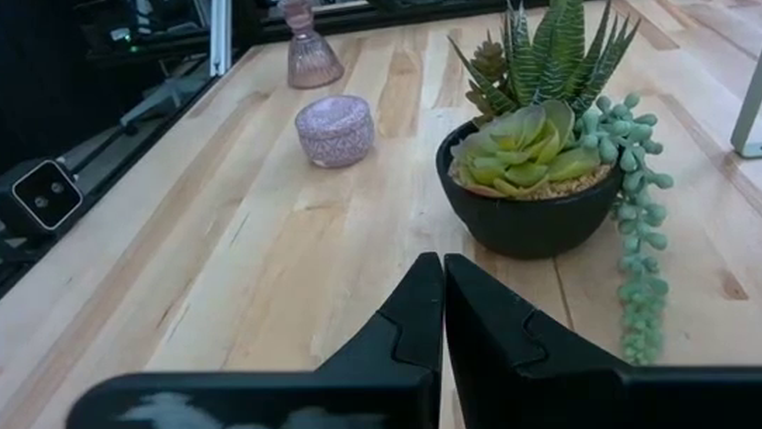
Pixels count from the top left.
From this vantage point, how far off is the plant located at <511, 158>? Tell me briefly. The plant located at <511, 158> sits about 22.1 cm away.
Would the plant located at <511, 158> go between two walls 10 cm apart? yep
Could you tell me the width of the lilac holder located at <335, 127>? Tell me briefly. Close to 5.9 cm.
